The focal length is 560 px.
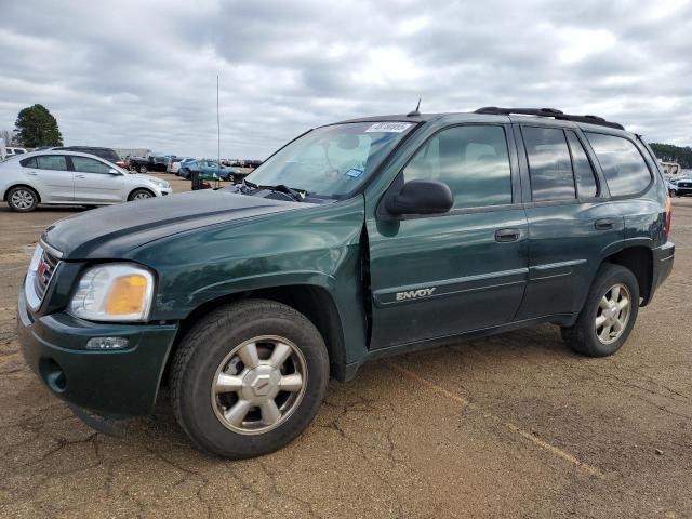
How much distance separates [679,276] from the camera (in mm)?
7855

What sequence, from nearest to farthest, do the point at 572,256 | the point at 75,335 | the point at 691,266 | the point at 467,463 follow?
the point at 75,335
the point at 467,463
the point at 572,256
the point at 691,266

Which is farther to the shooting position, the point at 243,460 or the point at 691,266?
the point at 691,266

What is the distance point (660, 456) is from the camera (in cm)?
295

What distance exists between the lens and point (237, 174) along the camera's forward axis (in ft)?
113

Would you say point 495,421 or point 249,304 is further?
point 495,421

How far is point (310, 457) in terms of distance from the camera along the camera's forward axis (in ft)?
9.21

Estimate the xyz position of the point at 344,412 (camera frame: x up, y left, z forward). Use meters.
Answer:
(-0.90, 0.01, 3.31)

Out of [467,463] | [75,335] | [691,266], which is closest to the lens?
[75,335]

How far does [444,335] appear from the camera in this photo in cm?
338

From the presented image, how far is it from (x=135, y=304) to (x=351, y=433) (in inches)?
53.8

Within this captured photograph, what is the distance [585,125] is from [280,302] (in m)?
2.79

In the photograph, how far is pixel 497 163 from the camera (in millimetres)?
3598

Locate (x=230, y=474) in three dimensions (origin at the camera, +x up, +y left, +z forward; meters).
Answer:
(-1.00, 0.54, 2.63)

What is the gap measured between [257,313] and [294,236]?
417 millimetres

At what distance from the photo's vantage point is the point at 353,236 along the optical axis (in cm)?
293

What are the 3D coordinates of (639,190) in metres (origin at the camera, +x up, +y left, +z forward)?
(0.54, -2.30, 4.41)

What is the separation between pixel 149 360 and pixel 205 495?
25.2 inches

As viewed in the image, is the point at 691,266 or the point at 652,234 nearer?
the point at 652,234

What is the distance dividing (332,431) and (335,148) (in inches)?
70.0

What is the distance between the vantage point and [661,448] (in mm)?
3039

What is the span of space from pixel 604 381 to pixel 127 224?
327 centimetres

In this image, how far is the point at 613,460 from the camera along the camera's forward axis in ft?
9.48
